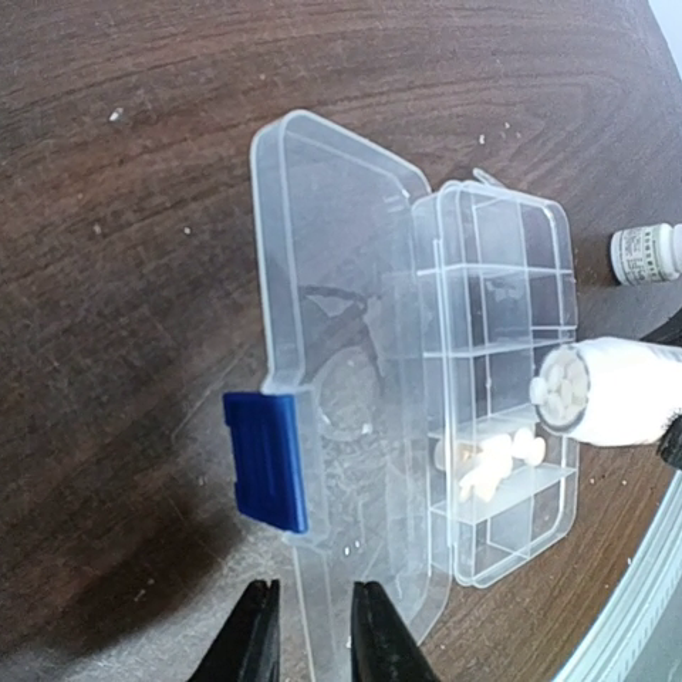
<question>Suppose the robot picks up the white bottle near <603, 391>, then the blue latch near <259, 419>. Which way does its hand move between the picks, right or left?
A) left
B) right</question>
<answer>A)</answer>
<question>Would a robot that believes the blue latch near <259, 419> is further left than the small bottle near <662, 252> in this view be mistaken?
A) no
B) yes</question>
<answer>A)</answer>
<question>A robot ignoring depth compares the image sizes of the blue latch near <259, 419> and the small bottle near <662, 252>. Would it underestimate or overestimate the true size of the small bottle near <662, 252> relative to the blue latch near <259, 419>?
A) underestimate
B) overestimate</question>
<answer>A)</answer>
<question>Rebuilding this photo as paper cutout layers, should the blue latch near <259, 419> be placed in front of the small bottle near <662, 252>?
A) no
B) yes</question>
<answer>B)</answer>
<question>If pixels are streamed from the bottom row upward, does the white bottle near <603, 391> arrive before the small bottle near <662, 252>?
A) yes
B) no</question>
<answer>A)</answer>
